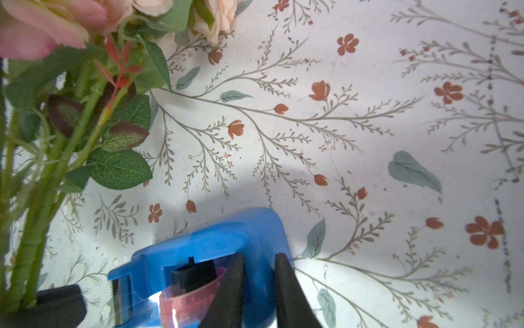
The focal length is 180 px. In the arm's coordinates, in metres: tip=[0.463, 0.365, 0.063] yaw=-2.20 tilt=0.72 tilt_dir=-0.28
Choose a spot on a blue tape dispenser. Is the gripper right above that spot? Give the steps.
Blue tape dispenser: pixel (168, 297)
Going straight down, the gripper lands at: (261, 265)
Offset right in the picture ~ -0.041 m
Offset up in the picture ~ -0.013 m
Picture right, in the arm's axes = (cos(yaw), sin(yaw)) = (cos(-2.20), sin(-2.20)) = (-0.589, -0.808)
Picture up, in the arm's axes = (-sin(yaw), cos(yaw)) = (0.808, -0.589)
Move = offset right * picture right + offset up * picture up = -0.041 * (-0.589, -0.808) + (-0.013) * (0.808, -0.589) = (0.014, 0.041) m
Target = tip + move = (0.463, 0.365) + (0.014, 0.041) = (0.477, 0.406) m
Distance to move = sqrt(0.014**2 + 0.041**2) = 0.043 m
Lined up (within 0.02 m)? 0.043 >= 0.02, so no
